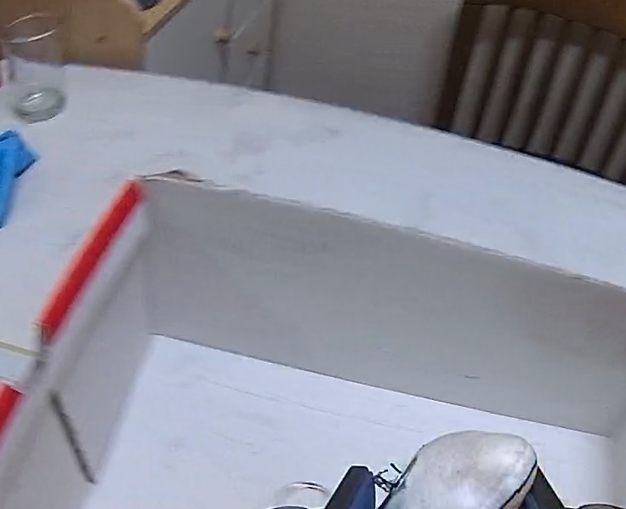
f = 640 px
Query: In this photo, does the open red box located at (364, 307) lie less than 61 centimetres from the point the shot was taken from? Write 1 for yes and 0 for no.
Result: 1
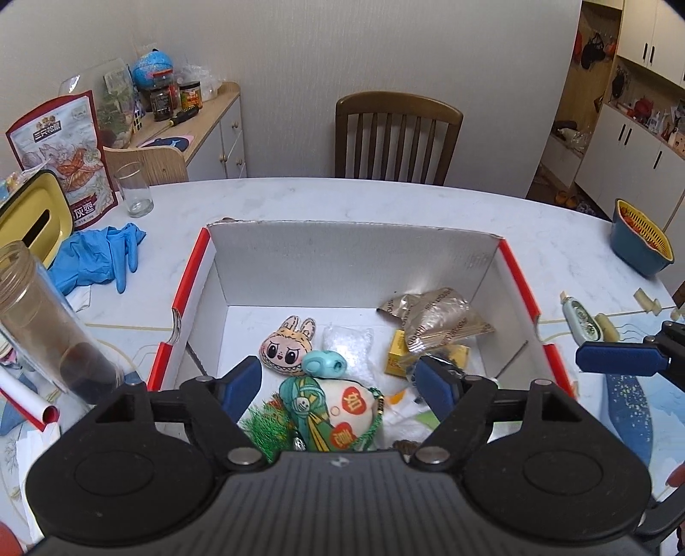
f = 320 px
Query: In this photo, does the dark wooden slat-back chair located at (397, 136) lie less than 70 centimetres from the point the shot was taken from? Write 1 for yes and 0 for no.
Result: 0
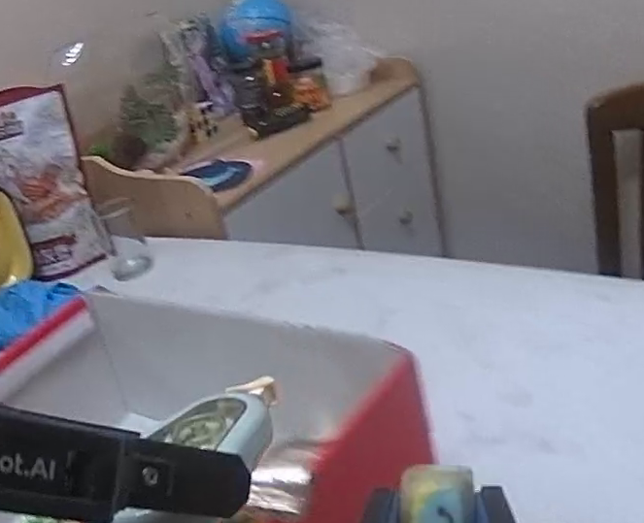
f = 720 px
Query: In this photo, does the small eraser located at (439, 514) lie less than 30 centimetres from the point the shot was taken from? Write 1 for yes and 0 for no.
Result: 1
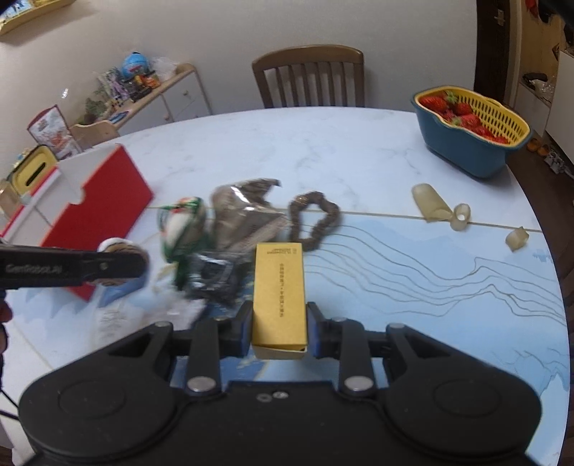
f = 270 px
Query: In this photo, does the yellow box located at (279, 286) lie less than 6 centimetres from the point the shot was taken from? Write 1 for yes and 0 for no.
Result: 0
